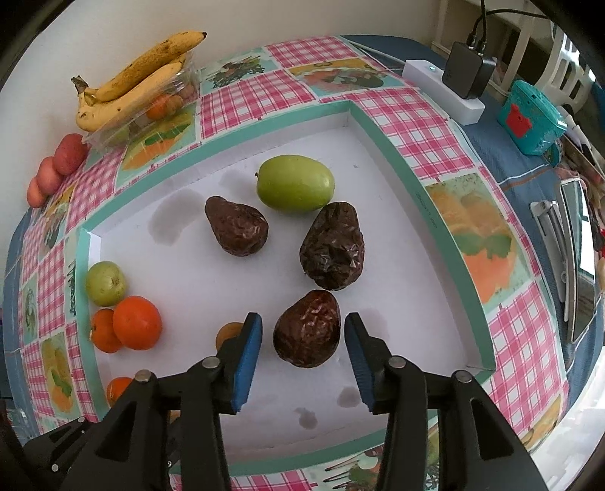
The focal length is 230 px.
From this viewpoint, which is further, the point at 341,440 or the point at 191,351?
the point at 191,351

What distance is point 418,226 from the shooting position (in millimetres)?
150

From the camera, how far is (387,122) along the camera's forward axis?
0.608ft

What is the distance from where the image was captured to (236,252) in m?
0.14

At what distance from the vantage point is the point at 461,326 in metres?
0.13

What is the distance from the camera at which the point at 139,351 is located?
14.4 cm

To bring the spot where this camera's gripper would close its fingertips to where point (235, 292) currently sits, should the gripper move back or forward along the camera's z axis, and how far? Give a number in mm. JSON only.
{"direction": "forward", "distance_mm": 22}

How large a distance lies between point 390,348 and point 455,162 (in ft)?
0.58

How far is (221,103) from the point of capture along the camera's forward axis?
22.0 cm

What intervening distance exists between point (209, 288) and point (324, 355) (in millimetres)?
92

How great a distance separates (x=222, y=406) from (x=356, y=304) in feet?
0.33

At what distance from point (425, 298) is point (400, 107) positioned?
0.635ft

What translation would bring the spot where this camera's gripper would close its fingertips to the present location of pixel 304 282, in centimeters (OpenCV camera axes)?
(0.1, -2.2, 2.0)

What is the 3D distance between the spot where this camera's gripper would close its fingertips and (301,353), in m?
0.02

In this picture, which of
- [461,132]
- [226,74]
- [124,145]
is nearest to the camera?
[461,132]

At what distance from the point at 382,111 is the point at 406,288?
17.4 centimetres

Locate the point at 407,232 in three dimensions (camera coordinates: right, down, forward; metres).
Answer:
(0.075, -0.019, 0.152)

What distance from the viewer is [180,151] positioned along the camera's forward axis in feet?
0.64

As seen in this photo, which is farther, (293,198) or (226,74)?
(226,74)

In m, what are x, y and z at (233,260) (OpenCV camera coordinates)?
(-0.048, 0.001, 0.158)

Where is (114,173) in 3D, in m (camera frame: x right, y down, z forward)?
(-0.237, -0.109, 0.208)

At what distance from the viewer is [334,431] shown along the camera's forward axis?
0.392 feet

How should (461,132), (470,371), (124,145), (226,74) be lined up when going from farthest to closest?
(226,74) → (124,145) → (461,132) → (470,371)

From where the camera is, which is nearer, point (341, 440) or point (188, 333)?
point (341, 440)

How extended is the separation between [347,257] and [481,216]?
0.14 m

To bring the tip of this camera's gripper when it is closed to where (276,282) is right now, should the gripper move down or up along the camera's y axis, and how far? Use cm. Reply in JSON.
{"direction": "up", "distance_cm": 2.1}

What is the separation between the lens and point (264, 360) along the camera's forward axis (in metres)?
0.14
